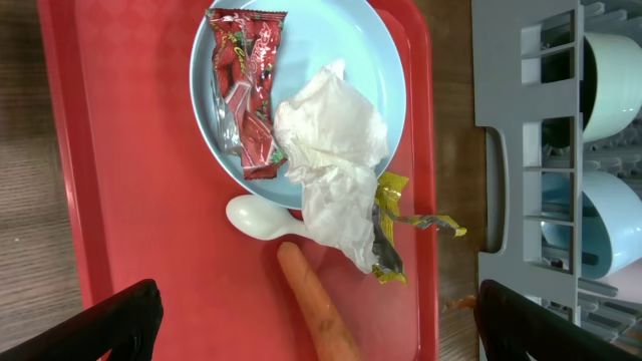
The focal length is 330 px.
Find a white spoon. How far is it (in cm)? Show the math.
Position in the image: (262, 220)
Endpoints: (228, 204), (295, 234)
Apparent size = √((295 − 228)² + (234 − 204)²) = 73 px
Real size ≈ 6.0 cm
Depth = focal length × real size / apparent size = 330 × 6.0 / 73 = 27.1 cm
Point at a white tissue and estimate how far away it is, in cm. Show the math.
Position in the image: (331, 130)
Endpoints: (309, 82), (372, 243)
Apparent size = √((372 − 309)² + (243 − 82)²) = 173 px
Real size ≈ 13.1 cm
Depth = focal length × real size / apparent size = 330 × 13.1 / 173 = 25.0 cm
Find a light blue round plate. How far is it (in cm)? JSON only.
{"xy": [335, 29], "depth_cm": 27.7}
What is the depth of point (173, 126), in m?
0.23
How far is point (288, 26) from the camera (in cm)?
25.7
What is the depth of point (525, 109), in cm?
33.1
